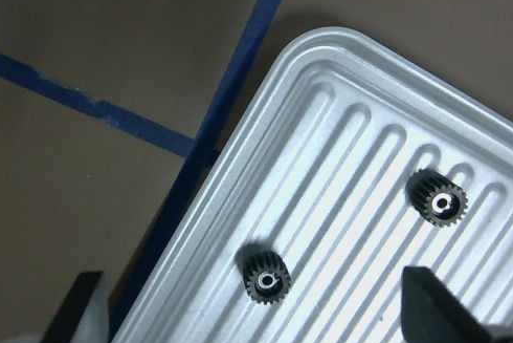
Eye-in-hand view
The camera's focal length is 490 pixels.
The side of the gripper that the gear at <267, 278> is on is the right.
The estimated depth of the gear at <267, 278> from the camera is 0.230 m.
